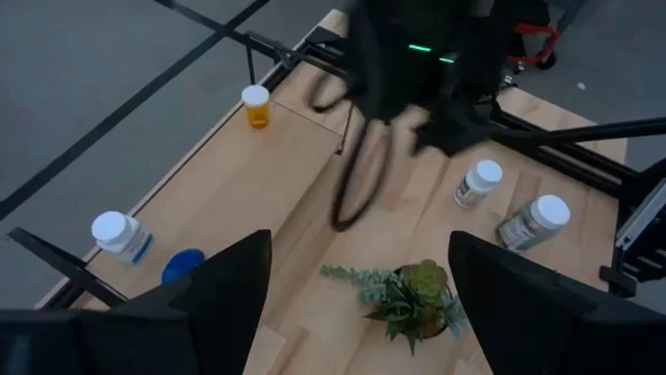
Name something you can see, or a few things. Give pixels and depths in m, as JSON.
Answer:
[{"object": "shelf", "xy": [301, 146], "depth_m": 0.600}]

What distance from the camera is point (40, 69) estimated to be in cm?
170.9

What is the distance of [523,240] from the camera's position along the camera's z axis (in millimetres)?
550

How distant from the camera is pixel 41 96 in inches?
64.02

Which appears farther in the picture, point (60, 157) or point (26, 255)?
point (60, 157)

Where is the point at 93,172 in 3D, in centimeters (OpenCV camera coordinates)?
(-106.0, -8.0, 146.0)

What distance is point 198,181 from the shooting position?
545 mm

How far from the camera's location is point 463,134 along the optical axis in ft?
0.995

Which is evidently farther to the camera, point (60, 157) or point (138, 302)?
point (60, 157)

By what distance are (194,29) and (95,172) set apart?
1044mm

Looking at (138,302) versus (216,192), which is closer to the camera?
(138,302)

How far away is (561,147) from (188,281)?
814mm

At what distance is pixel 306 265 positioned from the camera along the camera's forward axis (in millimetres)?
543

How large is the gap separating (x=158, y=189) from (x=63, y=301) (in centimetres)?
19.9

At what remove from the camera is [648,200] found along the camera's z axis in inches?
23.72

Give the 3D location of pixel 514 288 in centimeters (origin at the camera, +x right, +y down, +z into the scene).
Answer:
(4.0, 2.2, 7.5)

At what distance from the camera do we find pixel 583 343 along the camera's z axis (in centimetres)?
5.8

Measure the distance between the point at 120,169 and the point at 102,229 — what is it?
1.270m
